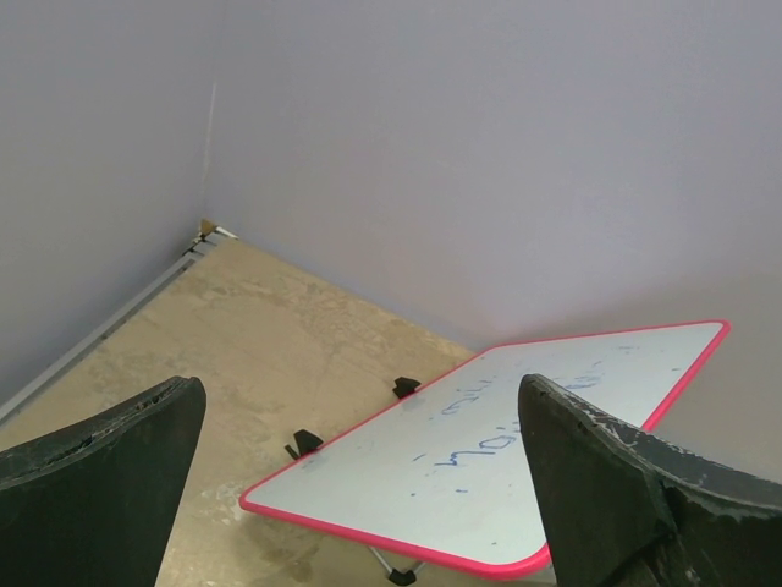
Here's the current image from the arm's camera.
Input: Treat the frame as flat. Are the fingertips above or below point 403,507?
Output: above
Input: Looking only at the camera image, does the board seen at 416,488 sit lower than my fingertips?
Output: yes
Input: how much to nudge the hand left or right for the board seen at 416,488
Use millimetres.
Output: right 28 millimetres
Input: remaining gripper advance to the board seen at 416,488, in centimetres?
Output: 6.7 centimetres
